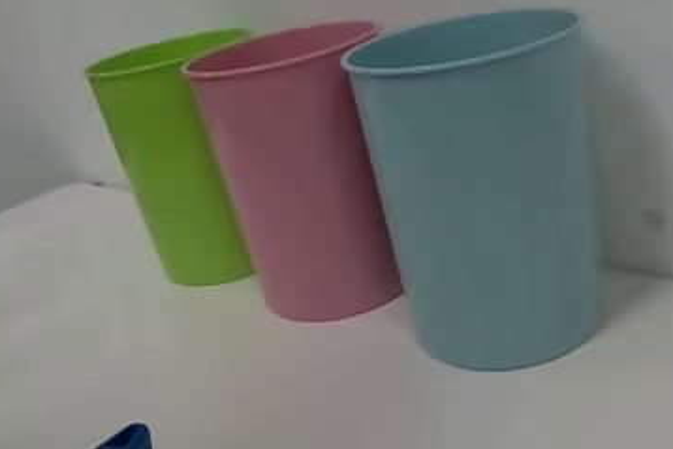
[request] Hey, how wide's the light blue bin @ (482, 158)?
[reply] 0.139 meters
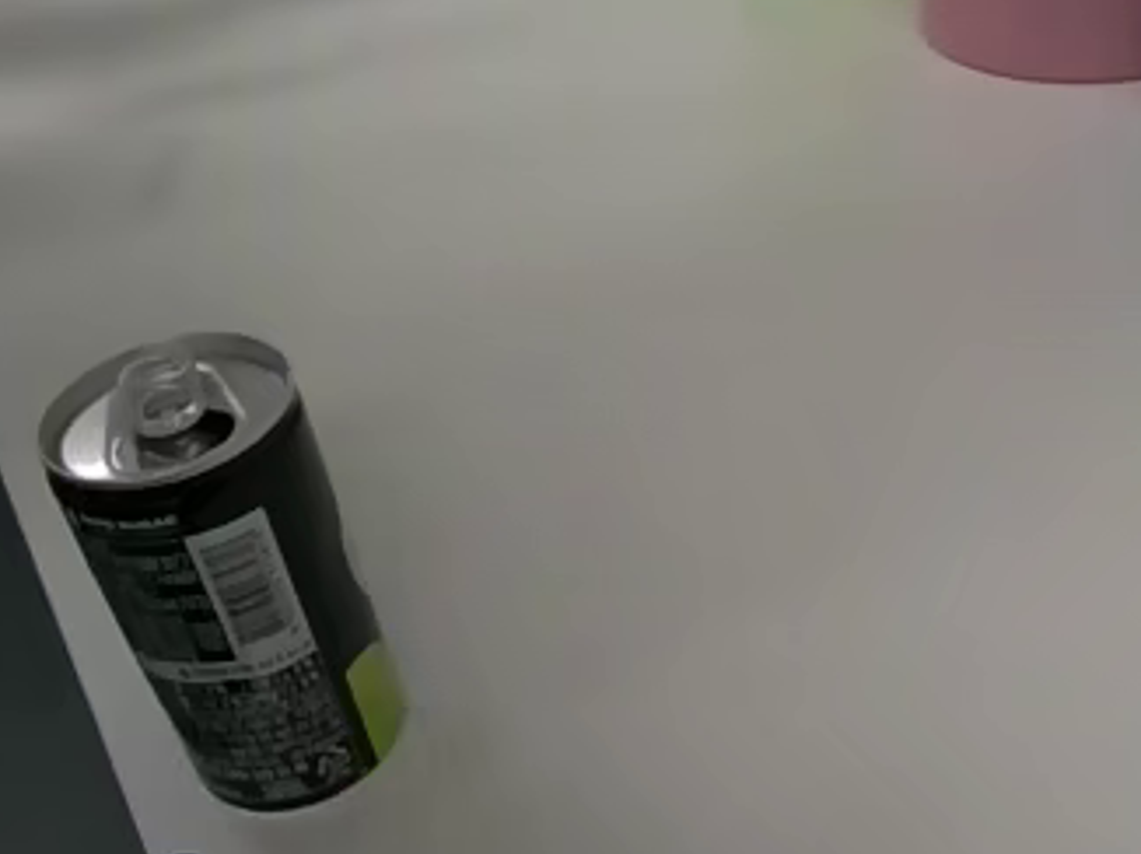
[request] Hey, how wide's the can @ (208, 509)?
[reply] 0.048 meters
